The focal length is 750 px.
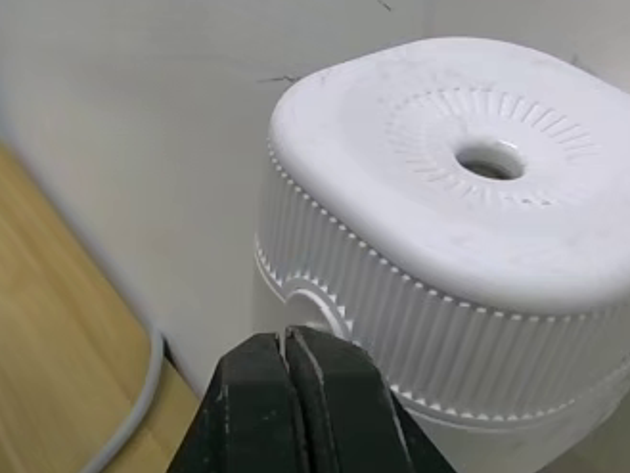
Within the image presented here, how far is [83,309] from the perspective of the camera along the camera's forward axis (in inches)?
17.42

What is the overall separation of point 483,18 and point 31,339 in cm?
33.6

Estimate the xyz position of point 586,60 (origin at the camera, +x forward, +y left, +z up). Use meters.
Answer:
(0.150, -0.051, 0.033)

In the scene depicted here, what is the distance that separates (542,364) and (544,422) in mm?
13

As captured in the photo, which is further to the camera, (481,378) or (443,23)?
(443,23)

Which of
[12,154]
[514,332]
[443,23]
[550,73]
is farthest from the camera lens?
[12,154]

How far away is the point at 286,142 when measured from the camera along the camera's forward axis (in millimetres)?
107

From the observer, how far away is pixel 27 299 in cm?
44.3

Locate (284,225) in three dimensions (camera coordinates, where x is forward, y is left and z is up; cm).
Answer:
(10.7, 0.5, 0.1)

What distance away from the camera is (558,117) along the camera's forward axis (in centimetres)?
11.6

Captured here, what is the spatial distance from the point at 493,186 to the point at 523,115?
1.9 cm

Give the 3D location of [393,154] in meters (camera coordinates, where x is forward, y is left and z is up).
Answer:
(0.107, -0.011, 0.011)

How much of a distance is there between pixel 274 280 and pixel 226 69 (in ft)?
0.654

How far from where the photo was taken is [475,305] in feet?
0.295

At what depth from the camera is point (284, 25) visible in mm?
259

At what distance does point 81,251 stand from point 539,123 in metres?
0.422

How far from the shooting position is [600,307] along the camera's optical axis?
0.298 ft

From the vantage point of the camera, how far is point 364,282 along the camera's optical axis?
9.7 cm

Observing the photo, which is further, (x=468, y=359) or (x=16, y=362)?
(x=16, y=362)

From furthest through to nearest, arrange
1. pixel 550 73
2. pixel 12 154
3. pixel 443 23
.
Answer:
pixel 12 154 > pixel 443 23 > pixel 550 73

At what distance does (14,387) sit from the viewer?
38.3cm

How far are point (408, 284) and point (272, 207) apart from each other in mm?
26

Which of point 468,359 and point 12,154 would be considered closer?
point 468,359
